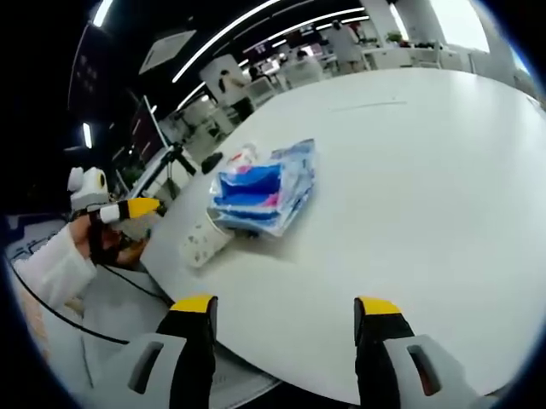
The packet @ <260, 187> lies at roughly 0.26 metres from the camera.
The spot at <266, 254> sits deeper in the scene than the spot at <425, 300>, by 0.12 metres.
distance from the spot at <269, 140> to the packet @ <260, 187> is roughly 0.29 metres
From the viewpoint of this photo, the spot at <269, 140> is 0.49 metres away.
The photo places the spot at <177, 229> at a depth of 0.42 metres.
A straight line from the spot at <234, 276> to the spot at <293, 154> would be 0.24 metres long.
